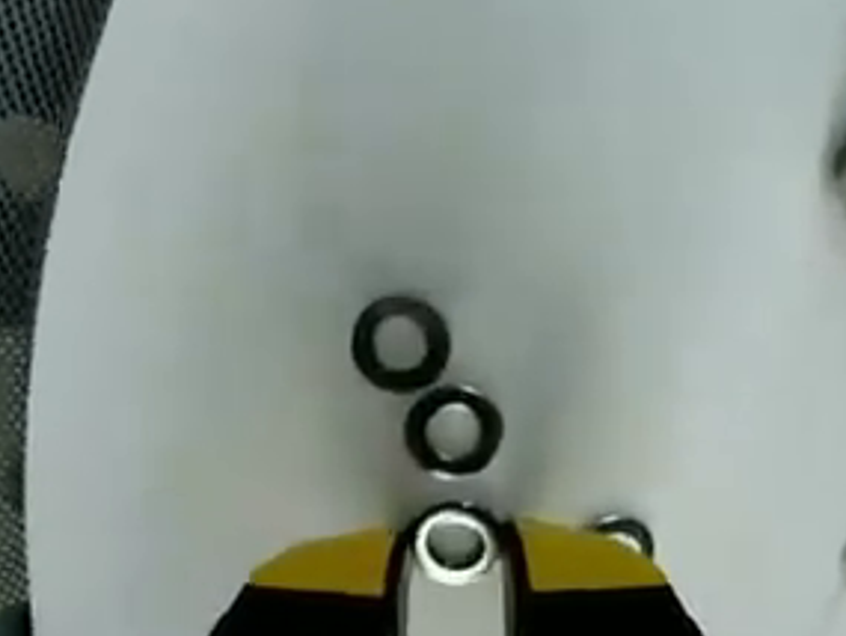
the small washer seen at 387,310 span across = 1.9 cm.
